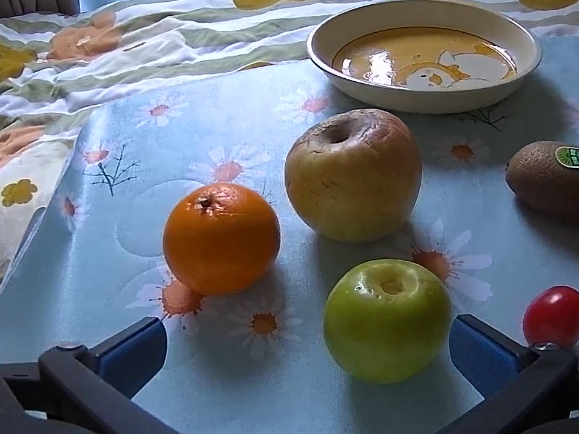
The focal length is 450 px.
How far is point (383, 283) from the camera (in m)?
0.177
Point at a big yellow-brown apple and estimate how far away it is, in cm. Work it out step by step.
Pixel: (353, 174)
Opposite edges: (284, 176), (421, 176)
Size in the image = 421 - 284 = 137 px
Actual size ≈ 6.9 cm
Distance from the camera = focal length × actual size / size in the image = 450 × 6.9 / 137 = 22.7 cm
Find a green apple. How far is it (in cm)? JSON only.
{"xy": [386, 320], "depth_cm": 16.3}
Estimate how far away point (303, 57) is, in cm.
83.4
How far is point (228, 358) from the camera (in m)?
0.209
